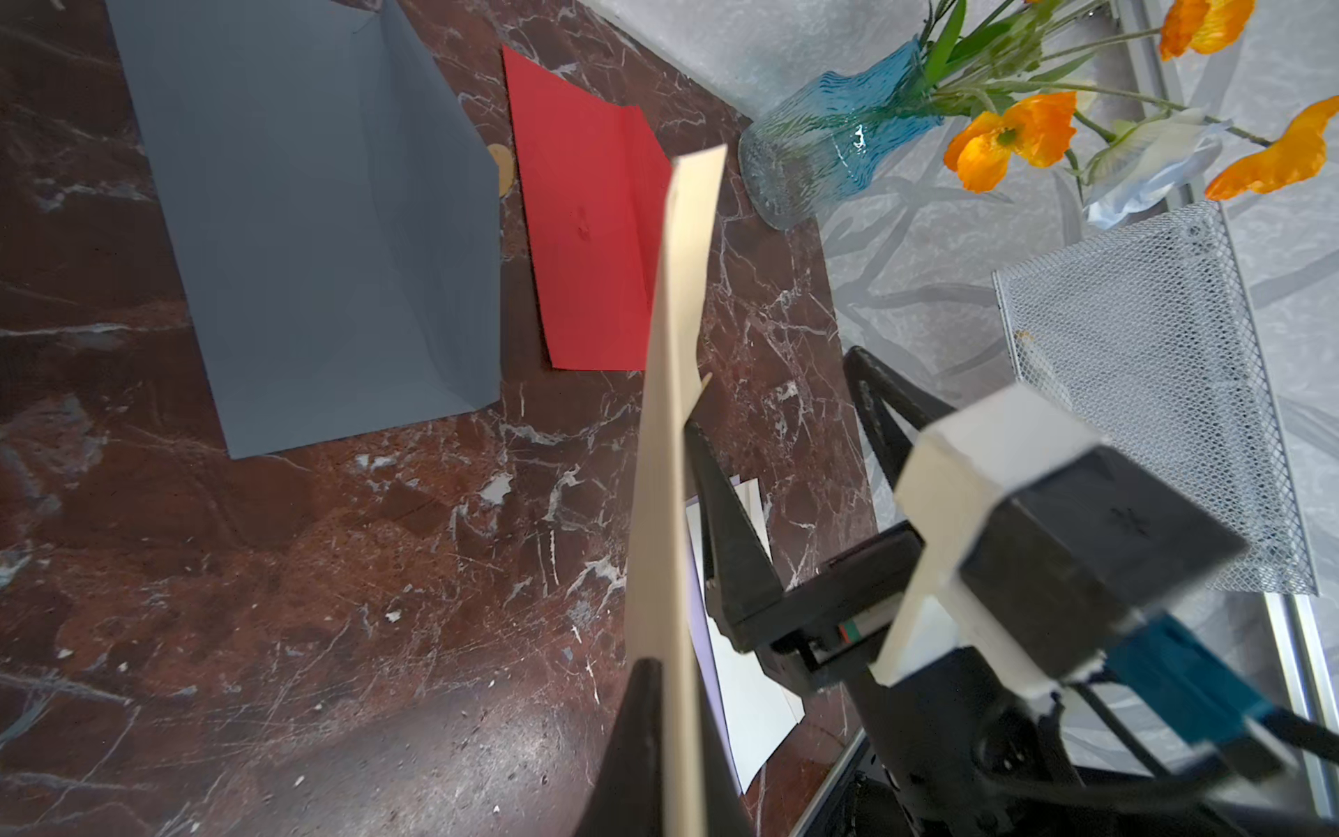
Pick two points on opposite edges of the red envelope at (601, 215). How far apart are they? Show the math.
Real size ≈ 21.9 cm
Edge pixels: (585, 91), (622, 370)
Size in the image = sqrt((622 - 585)^2 + (370 - 91)^2) = 281 px
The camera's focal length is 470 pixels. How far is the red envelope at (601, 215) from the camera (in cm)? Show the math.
Distance = focal length * real size / size in the image = 470 * 21.9 / 281 = 36.6 cm
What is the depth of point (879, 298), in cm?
74.3
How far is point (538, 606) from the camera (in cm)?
28.7
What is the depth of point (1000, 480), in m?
0.090
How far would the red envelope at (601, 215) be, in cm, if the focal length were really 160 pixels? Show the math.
Distance = focal length * real size / size in the image = 160 * 21.9 / 281 = 12.5 cm
